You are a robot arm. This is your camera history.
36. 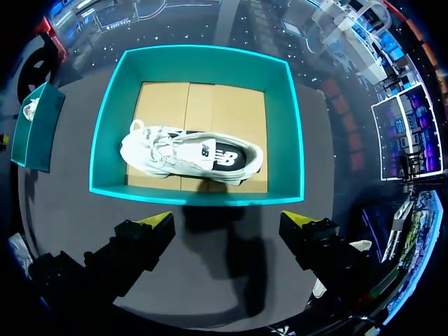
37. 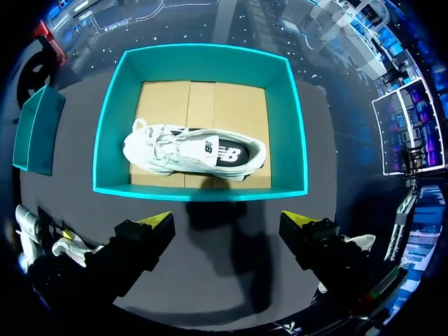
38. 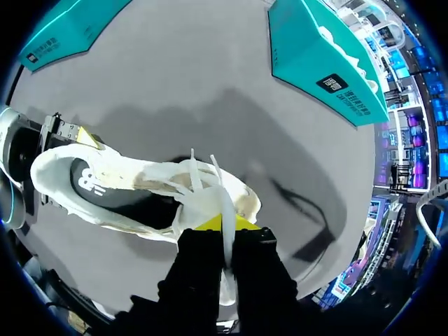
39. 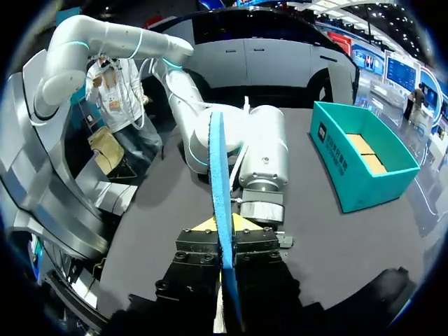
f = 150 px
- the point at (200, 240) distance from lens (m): 0.078
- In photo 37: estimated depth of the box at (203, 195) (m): 0.205
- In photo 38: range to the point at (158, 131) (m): 0.193
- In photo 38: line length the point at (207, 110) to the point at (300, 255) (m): 0.371
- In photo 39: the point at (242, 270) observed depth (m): 0.061
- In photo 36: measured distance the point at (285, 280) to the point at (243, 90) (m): 0.606
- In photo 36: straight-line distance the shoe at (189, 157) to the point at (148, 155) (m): 0.078
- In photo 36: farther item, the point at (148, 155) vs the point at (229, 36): point at (229, 36)
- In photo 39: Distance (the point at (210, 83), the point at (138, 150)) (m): 1.635
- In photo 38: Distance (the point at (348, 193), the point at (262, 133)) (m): 0.350
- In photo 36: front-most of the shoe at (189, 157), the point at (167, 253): shoe at (189, 157)
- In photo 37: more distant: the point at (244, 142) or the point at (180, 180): point at (180, 180)
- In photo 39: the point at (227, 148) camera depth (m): 0.289
